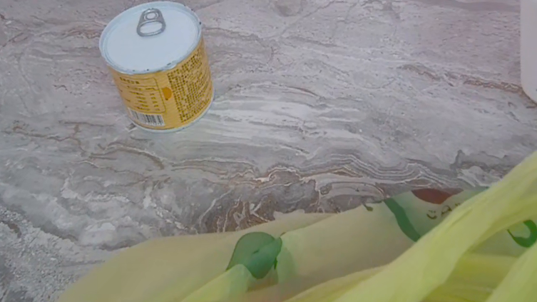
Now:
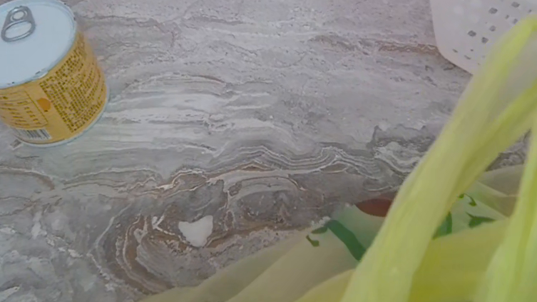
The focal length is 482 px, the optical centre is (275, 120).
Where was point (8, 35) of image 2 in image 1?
[142, 31]
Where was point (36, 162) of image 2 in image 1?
[148, 144]
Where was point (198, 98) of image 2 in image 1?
[294, 107]
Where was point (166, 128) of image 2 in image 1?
[264, 129]
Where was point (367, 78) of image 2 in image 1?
[452, 106]
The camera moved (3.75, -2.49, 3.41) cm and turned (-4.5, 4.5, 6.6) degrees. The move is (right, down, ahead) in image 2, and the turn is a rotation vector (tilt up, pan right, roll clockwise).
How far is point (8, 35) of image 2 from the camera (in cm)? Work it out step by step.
Same point in image 1: (142, 31)
Lens distortion: small
Corrected for the turn = (142, 31) rotated by (4.5, -4.5, -6.6) degrees = (86, 7)
Shift in x = 86 - 8 = 78 px
Pixels from centre = 86 - 275 = -189 px
Depth = (focal length · move right - pixels from centre · move ahead) / shift = (482 · 3.75 - (-189) · 3.41) / 78 = (1807.5 - (-644.49)) / 78 = 2451.99 / 78 = 31.4 cm
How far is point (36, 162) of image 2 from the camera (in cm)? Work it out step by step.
Same point in image 1: (148, 144)
Lens distortion: small
Corrected for the turn = (148, 144) rotated by (4.5, -4.5, -6.6) degrees = (108, 123)
Shift in x = 108 - 36 = 72 px
Pixels from centre = 108 - 275 = -167 px
Depth = (focal length · move right - pixels from centre · move ahead) / shift = (482 · 3.75 - (-167) · 3.41) / 72 = (1807.5 - (-569.47)) / 72 = 2376.97 / 72 = 33.0 cm
